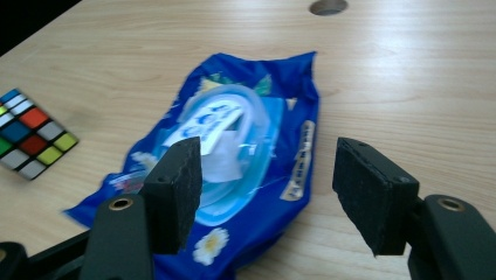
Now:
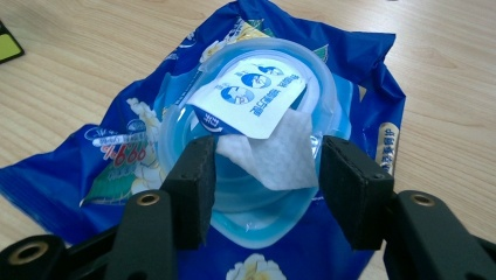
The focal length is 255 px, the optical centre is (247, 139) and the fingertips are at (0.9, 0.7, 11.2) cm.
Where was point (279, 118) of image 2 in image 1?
[217, 139]
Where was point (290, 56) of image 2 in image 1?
[234, 94]
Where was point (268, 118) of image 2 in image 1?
[210, 141]
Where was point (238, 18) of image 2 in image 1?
[201, 77]
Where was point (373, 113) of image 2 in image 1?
[301, 115]
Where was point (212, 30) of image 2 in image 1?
[188, 91]
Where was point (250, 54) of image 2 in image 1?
[208, 101]
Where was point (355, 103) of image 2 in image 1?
[286, 112]
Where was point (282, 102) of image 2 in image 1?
[220, 128]
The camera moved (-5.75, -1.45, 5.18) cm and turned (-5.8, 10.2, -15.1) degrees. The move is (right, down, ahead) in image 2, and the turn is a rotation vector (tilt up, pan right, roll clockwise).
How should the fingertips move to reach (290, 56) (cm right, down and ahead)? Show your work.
In image 1: (234, 94)
Lens distortion: small
Without the rotation = (234, 94) rotated by (5.8, -10.2, 15.1) degrees = (204, 58)
Shift in x = 204 − 290 = -86 px
Pixels from centre = 204 − 247 = -43 px
Depth = (focal length × move right − pixels from centre × move ahead) / shift = (255 × (-5.75) − (-43) × 5.18) / (-86) = (-1466.25 − (-222.74)) / (-86) = -1243.51 / (-86) = 14.5 cm
Right of the camera = (x − centre x) × depth / focal length = (290 − 247) × 14.5 / 255 = 2.4 cm
Down from the camera = (y − centre y) × depth / focal length = (56 − 139) × 14.5 / 255 = -4.7 cm
From the fingertips = (right, down, depth) − fingertips = (2.4, -4.7, 14.5) − (0.9, 0.7, 11.2) = (1.5, -5.4, 3.3) cm
Is that point where the fingertips would close? no
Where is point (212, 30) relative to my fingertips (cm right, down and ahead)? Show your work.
In image 1: (188, 91)
Lens distortion: small
Without the rotation = (188, 91) rotated by (5.8, -10.2, 15.1) degrees = (155, 39)
Shift in x = 155 − 212 = -57 px
Pixels from centre = 155 − 247 = -92 px
Depth = (focal length × move right − pixels from centre × move ahead) / shift = (255 × (-5.75) − (-92) × 5.18) / (-57) = (-1466.25 − (-476.56)) / (-57) = -989.69 / (-57) = 17.4 cm
Right of the camera = (x − centre x) × depth / focal length = (212 − 247) × 17.4 / 255 = -2.4 cm
Down from the camera = (y − centre y) × depth / focal length = (30 − 139) × 17.4 / 255 = -7.4 cm
From the fingertips = (right, down, depth) − fingertips = (-2.4, -7.4, 17.4) − (0.9, 0.7, 11.2) = (-3.3, -8.1, 6.2) cm
Is that point where the fingertips would close? no
